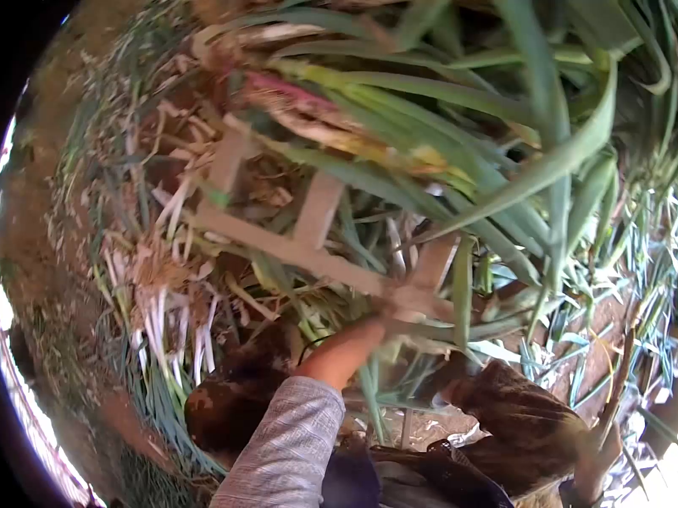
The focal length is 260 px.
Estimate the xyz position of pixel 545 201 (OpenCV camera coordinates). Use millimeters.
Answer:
(184, -50, 178)

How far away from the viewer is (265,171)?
642mm

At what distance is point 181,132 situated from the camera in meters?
0.685

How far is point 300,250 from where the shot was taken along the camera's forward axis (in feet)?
1.140

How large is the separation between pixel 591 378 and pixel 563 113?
1.073 m

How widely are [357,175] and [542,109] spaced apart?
0.744 ft

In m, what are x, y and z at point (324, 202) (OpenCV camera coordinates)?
(-0.020, -0.067, 0.334)

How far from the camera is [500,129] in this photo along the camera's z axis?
208 millimetres

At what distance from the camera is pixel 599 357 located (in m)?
0.540

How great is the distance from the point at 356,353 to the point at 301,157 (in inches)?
11.88

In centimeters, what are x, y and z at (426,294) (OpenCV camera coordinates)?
(11.5, 5.4, 33.0)

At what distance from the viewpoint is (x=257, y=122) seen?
13.63 inches

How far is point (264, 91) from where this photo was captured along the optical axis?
0.292 meters

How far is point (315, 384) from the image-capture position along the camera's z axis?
0.288 meters

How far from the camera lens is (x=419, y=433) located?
691 millimetres

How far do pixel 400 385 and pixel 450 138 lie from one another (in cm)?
67.3

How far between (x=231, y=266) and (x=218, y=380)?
0.476 metres

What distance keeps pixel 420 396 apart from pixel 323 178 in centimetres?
64.4
